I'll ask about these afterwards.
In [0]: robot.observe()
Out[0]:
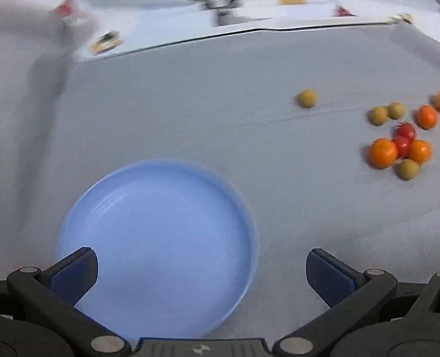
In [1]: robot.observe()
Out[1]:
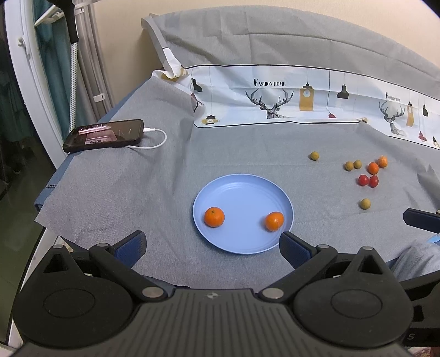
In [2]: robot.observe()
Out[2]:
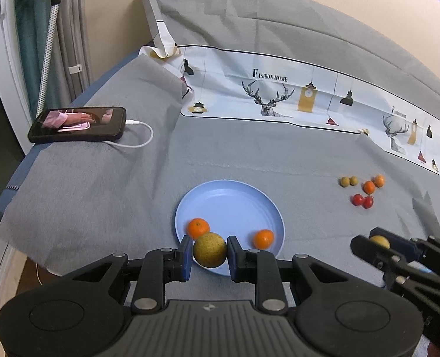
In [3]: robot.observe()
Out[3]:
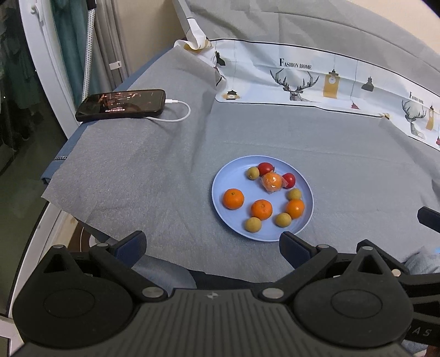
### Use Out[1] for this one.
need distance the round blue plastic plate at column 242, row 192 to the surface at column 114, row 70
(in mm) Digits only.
954

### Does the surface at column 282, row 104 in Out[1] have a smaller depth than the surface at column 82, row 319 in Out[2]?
no

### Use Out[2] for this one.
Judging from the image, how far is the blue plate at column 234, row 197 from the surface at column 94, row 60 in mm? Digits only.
954

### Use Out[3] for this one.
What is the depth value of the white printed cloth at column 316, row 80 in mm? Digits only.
633

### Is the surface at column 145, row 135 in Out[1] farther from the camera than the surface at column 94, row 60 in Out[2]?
no

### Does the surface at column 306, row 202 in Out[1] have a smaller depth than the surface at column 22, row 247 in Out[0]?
no

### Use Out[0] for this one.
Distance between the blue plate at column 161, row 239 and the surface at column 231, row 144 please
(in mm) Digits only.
156

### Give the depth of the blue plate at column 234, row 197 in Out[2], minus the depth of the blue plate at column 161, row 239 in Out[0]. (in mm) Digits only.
115

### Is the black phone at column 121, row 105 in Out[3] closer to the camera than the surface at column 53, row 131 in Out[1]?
yes

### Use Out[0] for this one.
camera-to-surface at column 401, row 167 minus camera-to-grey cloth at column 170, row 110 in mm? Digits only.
-64

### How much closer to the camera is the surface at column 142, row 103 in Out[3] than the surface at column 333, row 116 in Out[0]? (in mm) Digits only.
120

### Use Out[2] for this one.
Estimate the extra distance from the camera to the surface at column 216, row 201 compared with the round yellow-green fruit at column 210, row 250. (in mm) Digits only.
307

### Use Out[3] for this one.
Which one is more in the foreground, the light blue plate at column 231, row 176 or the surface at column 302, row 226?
surface at column 302, row 226

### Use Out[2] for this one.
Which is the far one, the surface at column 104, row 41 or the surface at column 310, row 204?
surface at column 104, row 41

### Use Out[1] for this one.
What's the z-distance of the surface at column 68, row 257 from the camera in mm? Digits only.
72

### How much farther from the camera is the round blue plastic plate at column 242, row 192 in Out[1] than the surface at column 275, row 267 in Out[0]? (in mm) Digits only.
132

